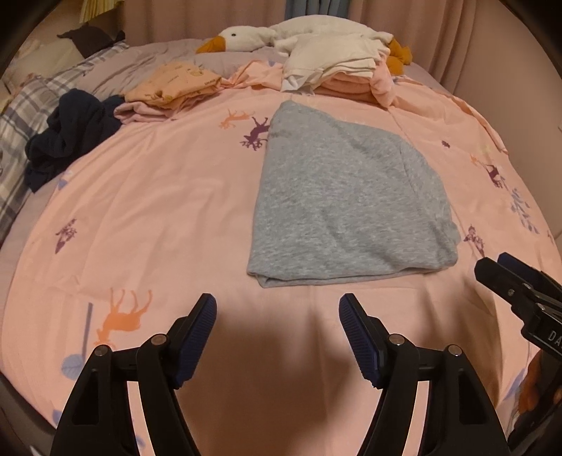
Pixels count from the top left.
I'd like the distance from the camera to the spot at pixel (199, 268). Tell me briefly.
The depth of the spot at pixel (199, 268) is 19.0 centimeters.
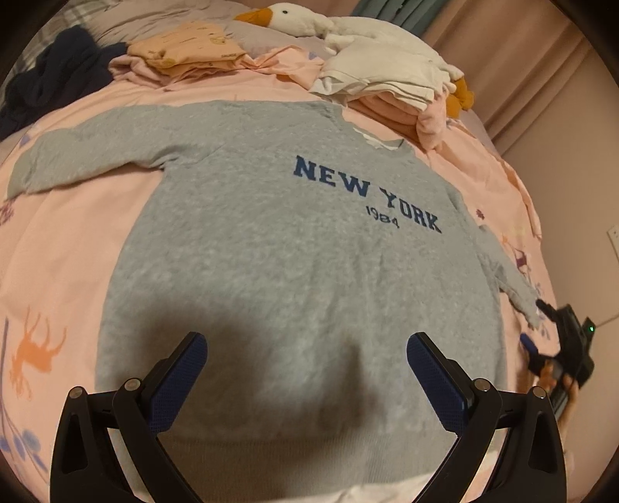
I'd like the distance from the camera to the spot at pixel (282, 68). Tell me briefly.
The depth of the spot at pixel (282, 68) is 36.1 centimeters.
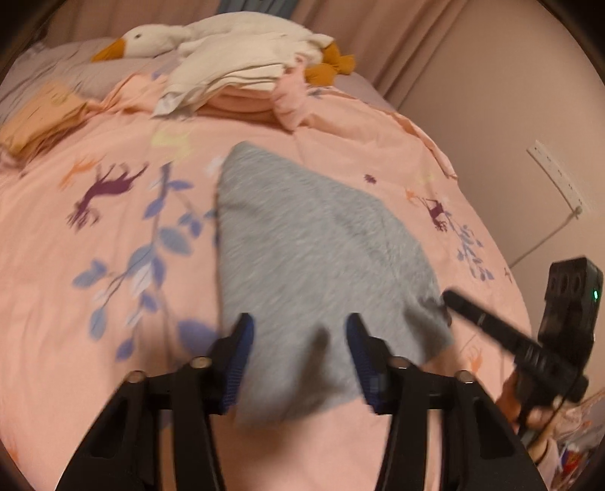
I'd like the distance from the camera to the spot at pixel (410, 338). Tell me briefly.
The depth of the spot at pixel (410, 338) is 20.1 centimeters.
